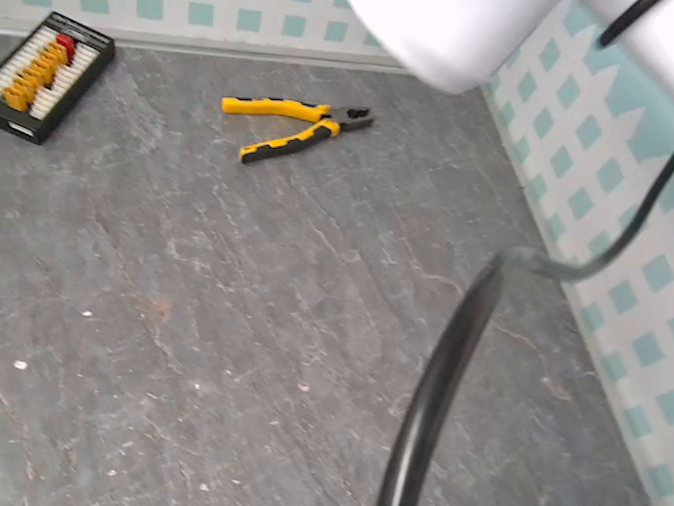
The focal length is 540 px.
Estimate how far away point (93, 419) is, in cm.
41.2
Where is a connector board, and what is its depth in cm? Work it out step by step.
Pixel: (27, 94)
Endpoints: (12, 51), (74, 103)
Apparent size = √((74 − 12)² + (103 − 51)²) = 81 px
True size ≈ 7.4 cm
Depth = focal length × true size / apparent size = 540 × 7.4 / 81 = 49.3 cm
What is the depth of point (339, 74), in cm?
67.7
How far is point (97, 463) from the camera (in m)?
0.40
